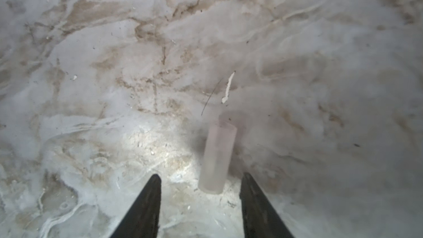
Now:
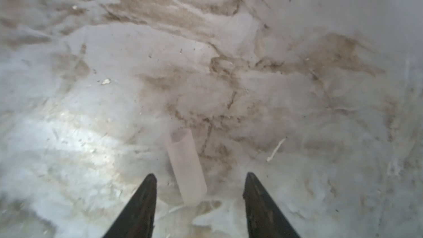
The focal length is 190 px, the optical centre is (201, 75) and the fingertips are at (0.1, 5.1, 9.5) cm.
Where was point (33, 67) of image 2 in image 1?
[39, 83]
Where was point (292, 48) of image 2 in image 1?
out of view
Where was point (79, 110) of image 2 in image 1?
[66, 102]
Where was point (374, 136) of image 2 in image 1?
[374, 27]
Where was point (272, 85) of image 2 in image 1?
[197, 26]
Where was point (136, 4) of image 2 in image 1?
[75, 17]
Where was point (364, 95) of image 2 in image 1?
out of view
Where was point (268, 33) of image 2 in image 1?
out of view
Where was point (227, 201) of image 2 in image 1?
[196, 154]
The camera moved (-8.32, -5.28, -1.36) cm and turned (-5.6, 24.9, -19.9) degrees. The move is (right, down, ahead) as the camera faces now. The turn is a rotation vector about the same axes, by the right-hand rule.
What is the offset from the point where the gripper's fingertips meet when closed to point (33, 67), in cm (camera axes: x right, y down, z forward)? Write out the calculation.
Same point in image 1: (39, 83)
Lens distortion: small
Without the rotation = (39, 83) rotated by (5.6, -24.9, 19.9) degrees = (-199, -62)
Disparity in x = -199 - 33 = -232 px
Pixels from centre = -199 - 201 = -400 px
Depth = (focal length × move right - pixels from centre × move ahead) / disparity = (190 × (-8.32) - (-400) × (-1.36)) / (-232) = (-1580.8 - 544) / (-232) = -2124.8 / (-232) = 9.2 cm
Right of the camera = (x - centre x) × depth / focal length = (33 - 201) × 9.2 / 190 = -8.1 cm
Down from the camera = (y - centre y) × depth / focal length = (67 - 75) × 9.2 / 190 = -0.4 cm
Offset = (right, down, depth) - fingertips = (-8.1, -0.4, 9.2) - (0.1, 5.1, 9.5) = (-8.2, -5.5, -0.3) cm
Between the fingers? no
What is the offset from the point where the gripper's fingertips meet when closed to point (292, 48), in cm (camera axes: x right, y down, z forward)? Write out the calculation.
Same point in image 1: out of view, so can't triangulate
Estimated depth ≈ 11.8 cm
Right of the camera = (x - centre x) × depth / focal length = (292 - 201) × 11.8 / 190 = 5.7 cm
Down from the camera = (y - centre y) × depth / focal length = (48 - 75) × 11.8 / 190 = -1.7 cm
Offset = (right, down, depth) - fingertips = (5.7, -1.7, 11.8) - (0.1, 5.1, 9.5) = (5.6, -6.8, 2.3) cm
Between the fingers? no
